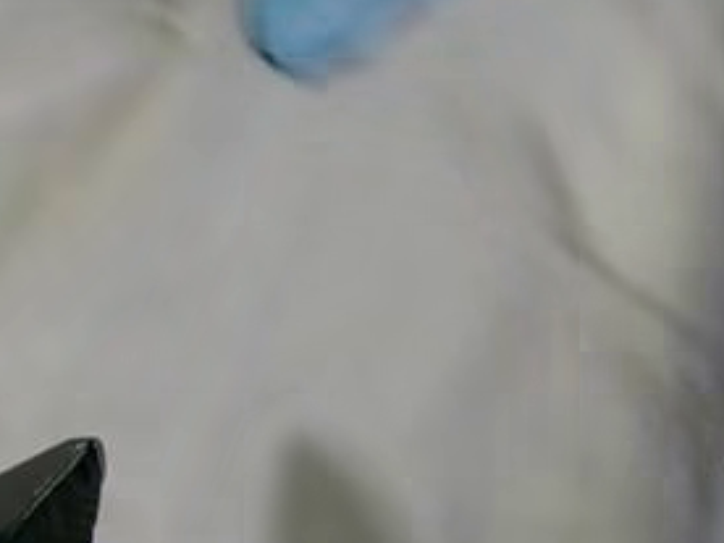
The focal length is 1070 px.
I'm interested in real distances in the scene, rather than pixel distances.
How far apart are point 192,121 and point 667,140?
11.9 centimetres

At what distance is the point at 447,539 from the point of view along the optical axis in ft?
0.677

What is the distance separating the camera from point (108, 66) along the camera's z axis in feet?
0.992

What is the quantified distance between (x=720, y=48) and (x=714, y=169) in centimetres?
3.3

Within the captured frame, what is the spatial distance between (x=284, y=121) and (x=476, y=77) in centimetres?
4.9

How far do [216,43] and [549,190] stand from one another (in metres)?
0.106

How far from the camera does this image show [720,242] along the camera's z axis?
0.760 feet

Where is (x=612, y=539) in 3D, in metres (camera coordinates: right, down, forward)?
(0.048, 0.051, 0.202)

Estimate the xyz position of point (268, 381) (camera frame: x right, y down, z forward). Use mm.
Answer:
(-20, 24, 231)

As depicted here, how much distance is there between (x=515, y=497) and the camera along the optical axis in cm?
20.8

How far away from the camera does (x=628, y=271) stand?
0.747ft

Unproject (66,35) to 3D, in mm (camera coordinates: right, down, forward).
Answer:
(-87, -69, 315)

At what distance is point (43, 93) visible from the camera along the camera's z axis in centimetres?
30.9

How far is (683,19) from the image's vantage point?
0.255 m

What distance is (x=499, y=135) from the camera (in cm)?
24.5

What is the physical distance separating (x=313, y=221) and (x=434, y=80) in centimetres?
4.5

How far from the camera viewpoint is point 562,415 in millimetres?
214
